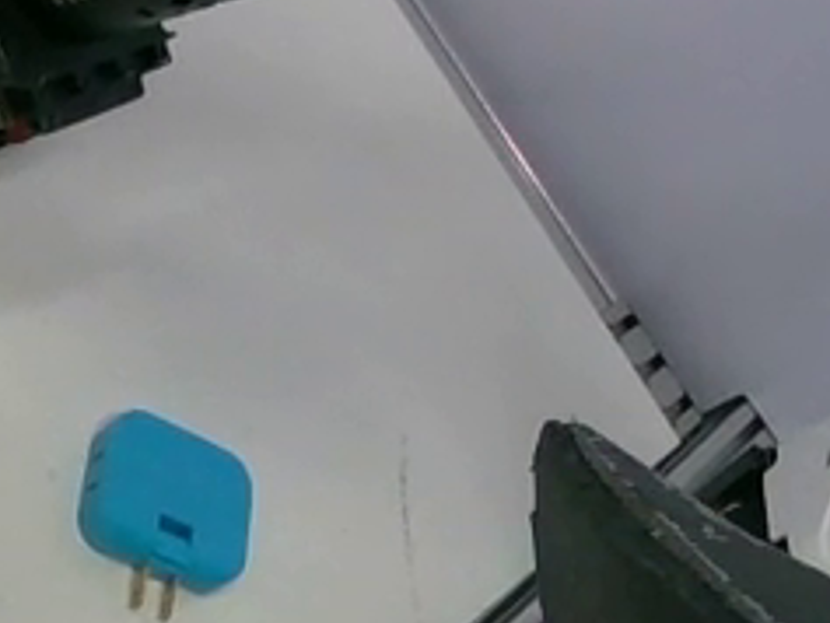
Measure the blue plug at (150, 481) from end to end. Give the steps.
Real span ≈ 7.3 cm
Endpoints: (108, 422), (224, 585)
Span in the image = √((224 − 108)² + (585 − 422)²) = 200 px
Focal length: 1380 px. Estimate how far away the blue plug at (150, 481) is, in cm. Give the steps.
Depth = focal length × real span / span in the image = 1380 × 7.3 / 200 = 50.4 cm
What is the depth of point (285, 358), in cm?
60.5
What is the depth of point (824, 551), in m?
0.481
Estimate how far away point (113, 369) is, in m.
0.539
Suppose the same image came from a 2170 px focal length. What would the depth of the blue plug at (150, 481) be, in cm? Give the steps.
Depth = focal length × real span / span in the image = 2170 × 7.3 / 200 = 79.2 cm
